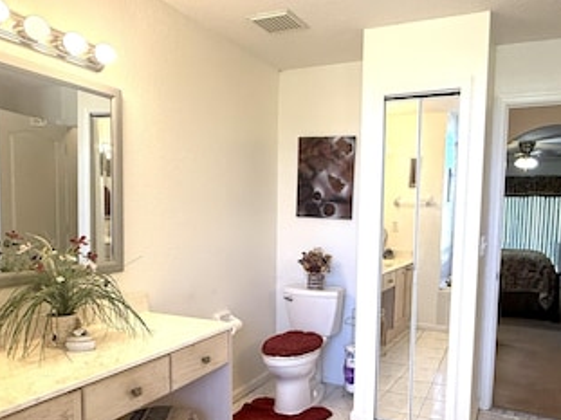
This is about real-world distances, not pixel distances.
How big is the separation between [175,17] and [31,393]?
6.64ft

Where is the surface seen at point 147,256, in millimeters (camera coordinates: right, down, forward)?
(-667, 259, 2420)

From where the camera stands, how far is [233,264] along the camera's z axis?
9.99ft

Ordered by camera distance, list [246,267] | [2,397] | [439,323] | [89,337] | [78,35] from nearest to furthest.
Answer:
[2,397] → [89,337] → [78,35] → [439,323] → [246,267]

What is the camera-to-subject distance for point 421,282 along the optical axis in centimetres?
272

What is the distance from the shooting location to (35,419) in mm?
1304

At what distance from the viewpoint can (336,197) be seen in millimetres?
3263

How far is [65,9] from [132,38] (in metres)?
0.34

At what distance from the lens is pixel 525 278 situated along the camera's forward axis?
5.39 metres

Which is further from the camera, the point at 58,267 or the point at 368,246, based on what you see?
the point at 368,246

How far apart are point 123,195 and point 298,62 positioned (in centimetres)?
168

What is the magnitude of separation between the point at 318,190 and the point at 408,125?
858 mm

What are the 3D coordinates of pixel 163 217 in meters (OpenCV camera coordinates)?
(-0.61, 0.06, 2.53)

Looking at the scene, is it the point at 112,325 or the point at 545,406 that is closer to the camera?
the point at 112,325

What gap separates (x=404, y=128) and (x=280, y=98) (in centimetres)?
113

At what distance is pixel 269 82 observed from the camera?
3.43 m

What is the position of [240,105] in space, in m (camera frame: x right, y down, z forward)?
(-0.23, -0.66, 3.12)

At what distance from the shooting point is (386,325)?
2.80m

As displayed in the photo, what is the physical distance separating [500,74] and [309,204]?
59.8 inches

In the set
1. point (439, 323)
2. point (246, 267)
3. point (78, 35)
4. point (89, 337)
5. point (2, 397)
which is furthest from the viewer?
point (246, 267)

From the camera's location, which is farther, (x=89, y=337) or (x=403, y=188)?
(x=403, y=188)

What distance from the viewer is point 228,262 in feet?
9.83

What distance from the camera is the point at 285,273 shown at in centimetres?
346
